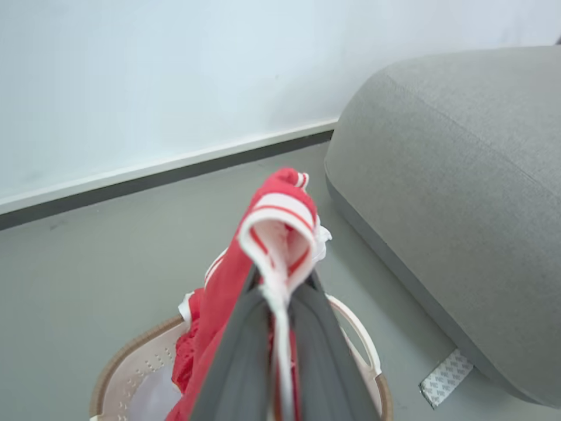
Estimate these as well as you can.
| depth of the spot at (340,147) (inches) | 21.2 |
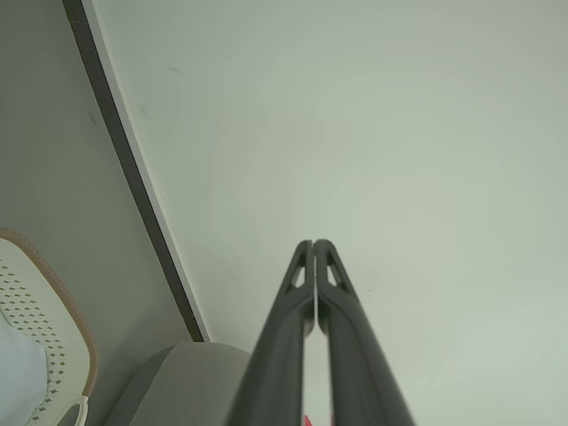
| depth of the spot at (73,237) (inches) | 23.2 |
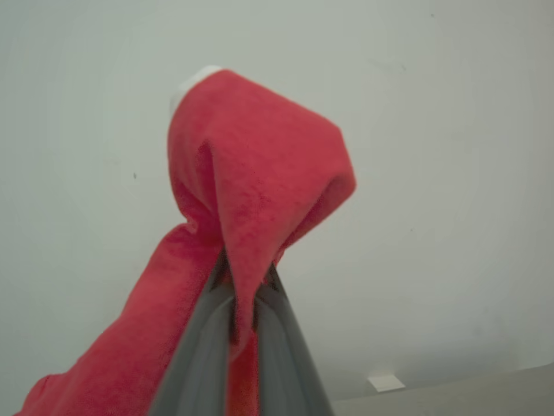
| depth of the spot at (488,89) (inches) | 20.5 |
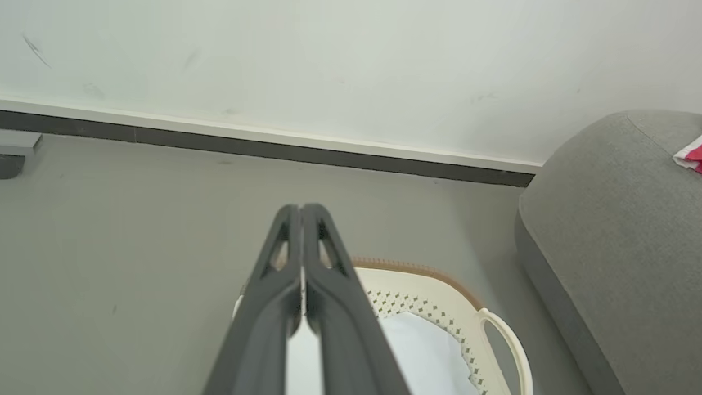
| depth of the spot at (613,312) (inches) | 21.6 |
